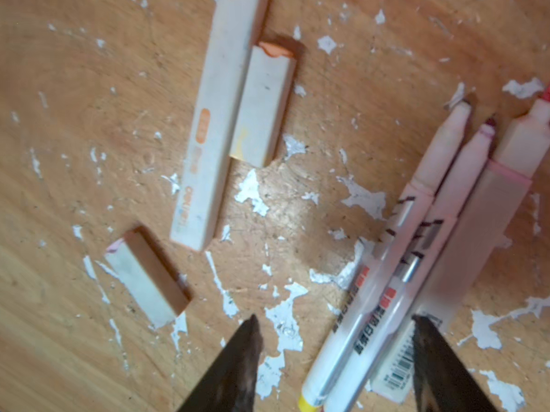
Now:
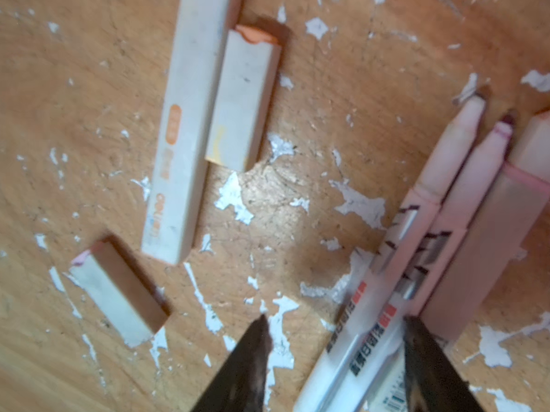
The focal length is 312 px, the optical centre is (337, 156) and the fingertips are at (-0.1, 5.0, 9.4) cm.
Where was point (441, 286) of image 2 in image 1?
[435, 270]
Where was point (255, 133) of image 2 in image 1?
[273, 133]
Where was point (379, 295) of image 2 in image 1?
[380, 278]
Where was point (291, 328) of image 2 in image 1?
[301, 313]
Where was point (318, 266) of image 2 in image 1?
[326, 254]
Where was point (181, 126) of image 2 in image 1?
[210, 127]
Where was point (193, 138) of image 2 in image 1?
[220, 137]
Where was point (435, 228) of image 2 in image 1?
[429, 217]
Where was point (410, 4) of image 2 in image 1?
[406, 25]
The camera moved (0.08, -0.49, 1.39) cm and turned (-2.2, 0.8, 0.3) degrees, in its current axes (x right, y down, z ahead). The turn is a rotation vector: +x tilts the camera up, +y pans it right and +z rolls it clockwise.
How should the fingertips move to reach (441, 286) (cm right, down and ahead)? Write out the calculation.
Same point in image 1: (435, 270)
Lens distortion: small
Corrected for the turn = (435, 270) rotated by (2.2, -0.8, -0.3) degrees = (430, 256)
Shift in y = 256 - 286 = -30 px
Pixels from centre = 256 - 156 = 100 px
Depth = (focal length · move down - pixels from centre · move ahead) / shift = (312 · (-0.49) - 100 · 1.39) / (-30) = (-152.88 - 139) / (-30) = -291.88 / (-30) = 9.7 cm
Right of the camera ≈ 3.3 cm
Down from the camera ≈ 3.8 cm
Offset = (right, down, depth) - fingertips = (3.3, 3.8, 9.7) - (-0.1, 5.0, 9.4) = (3.4, -1.2, 0.3) cm
Between the fingers? maybe
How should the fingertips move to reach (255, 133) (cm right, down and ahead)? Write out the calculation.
Same point in image 1: (273, 133)
Lens distortion: small
Corrected for the turn = (273, 133) rotated by (2.2, -0.8, -0.3) degrees = (268, 121)
Shift in x = 268 - 255 = 13 px
Pixels from centre = 268 - 337 = -69 px
Depth = (focal length · move right - pixels from centre · move ahead) / shift = (312 · 0.08 - (-69) · 1.39) / 13 = (24.96 - (-95.91)) / 13 = 120.87 / 13 = 9.3 cm
Right of the camera = (x - centre x) · depth / focal length = (255 - 337) · 9.3 / 312 = -2.4 cm
Down from the camera = (y - centre y) · depth / focal length = (133 - 156) · 9.3 / 312 = -0.7 cm
Offset = (right, down, depth) - fingertips = (-2.4, -0.7, 9.3) - (-0.1, 5.0, 9.4) = (-2.3, -5.7, -0.1) cm
Between the fingers? no
